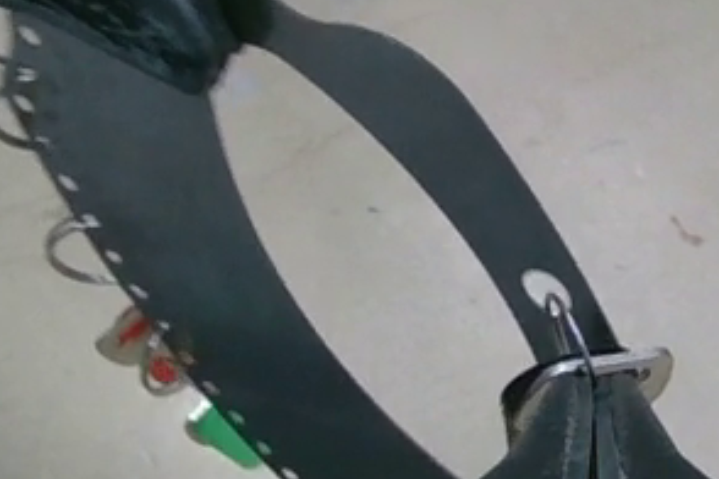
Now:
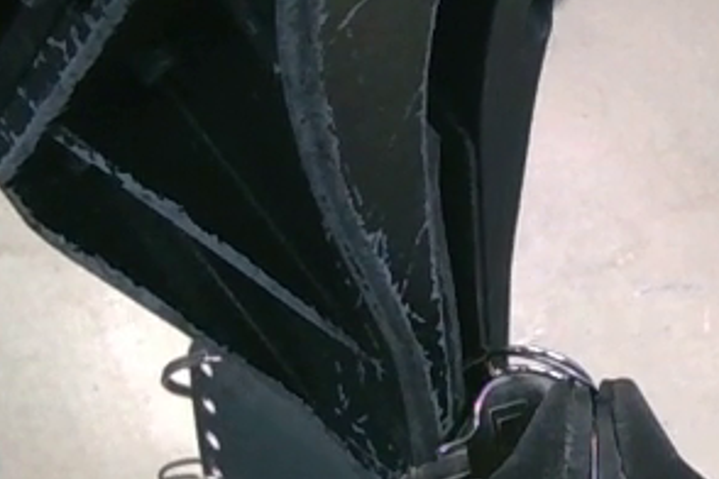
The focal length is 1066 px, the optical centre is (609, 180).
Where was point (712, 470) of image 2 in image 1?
[675, 297]
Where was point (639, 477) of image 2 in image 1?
on the gripper
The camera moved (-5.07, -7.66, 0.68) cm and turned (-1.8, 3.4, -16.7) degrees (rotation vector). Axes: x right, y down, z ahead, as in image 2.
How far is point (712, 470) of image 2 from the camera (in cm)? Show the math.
Match in image 1: (675, 297)
Lens distortion: small
Without the rotation = (675, 297) rotated by (1.8, -3.4, 16.7) degrees = (581, 268)
Parallax in y = 268 − 470 = -202 px
Pixels from centre = 268 − 180 = 88 px
Depth = (focal length × move down − pixels from centre × move ahead) / parallax = (1066 × (-7.66) − 88 × 0.68) / (-202) = (-8165.56 − 59.84) / (-202) = -8225.4 / (-202) = 40.7 cm
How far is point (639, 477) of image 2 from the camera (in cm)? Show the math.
Match in image 1: it moves with the camera, so can't triangulate
Depth by eye ≈ 9.8 cm
